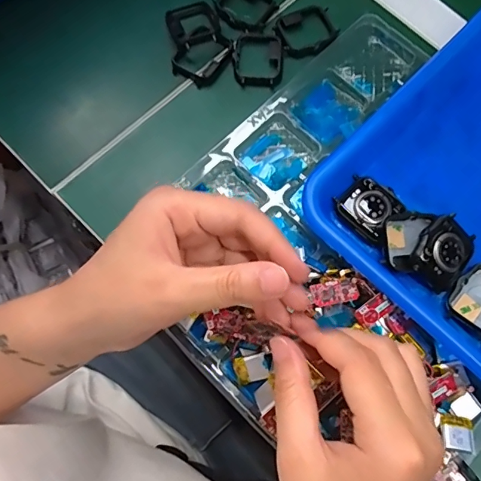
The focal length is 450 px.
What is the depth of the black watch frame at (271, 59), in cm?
34.9
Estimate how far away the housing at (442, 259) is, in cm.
28.7
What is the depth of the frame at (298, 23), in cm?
35.6
